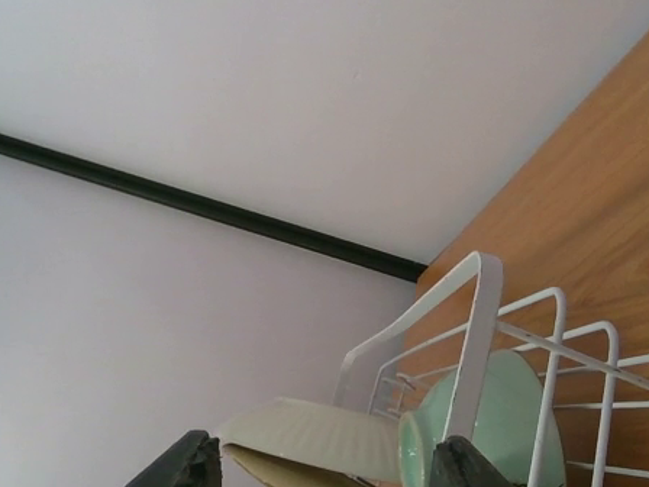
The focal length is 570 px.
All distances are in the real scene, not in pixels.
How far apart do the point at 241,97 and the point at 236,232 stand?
37.5 cm

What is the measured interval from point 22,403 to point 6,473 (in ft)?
0.339

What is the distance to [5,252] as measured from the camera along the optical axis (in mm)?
942

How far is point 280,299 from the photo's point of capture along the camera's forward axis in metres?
0.970

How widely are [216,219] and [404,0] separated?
1.987 ft

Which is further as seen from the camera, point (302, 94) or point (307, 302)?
point (307, 302)

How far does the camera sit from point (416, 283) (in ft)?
3.124

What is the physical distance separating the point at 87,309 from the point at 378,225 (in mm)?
497

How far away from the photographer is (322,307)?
973mm

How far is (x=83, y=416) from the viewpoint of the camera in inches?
34.54

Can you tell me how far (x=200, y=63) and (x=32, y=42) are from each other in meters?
0.228

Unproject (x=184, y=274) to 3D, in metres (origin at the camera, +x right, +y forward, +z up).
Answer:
(-0.238, 0.965, -0.054)

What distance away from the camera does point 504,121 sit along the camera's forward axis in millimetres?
563

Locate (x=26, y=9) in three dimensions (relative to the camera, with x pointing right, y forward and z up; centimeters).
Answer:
(-32.6, 62.1, 25.6)

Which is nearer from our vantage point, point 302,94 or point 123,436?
point 302,94

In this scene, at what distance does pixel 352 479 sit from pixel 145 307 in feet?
2.136

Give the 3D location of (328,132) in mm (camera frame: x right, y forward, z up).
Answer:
(4, 675, 130)

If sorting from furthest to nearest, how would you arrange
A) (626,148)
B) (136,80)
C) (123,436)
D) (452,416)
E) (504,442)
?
(123,436)
(136,80)
(626,148)
(504,442)
(452,416)

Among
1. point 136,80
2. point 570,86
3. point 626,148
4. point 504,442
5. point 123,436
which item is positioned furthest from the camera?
point 123,436

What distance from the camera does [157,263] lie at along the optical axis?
3.170ft

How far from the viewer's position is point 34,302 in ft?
3.028

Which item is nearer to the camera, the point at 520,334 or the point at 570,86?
the point at 520,334

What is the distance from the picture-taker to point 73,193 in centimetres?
98.7
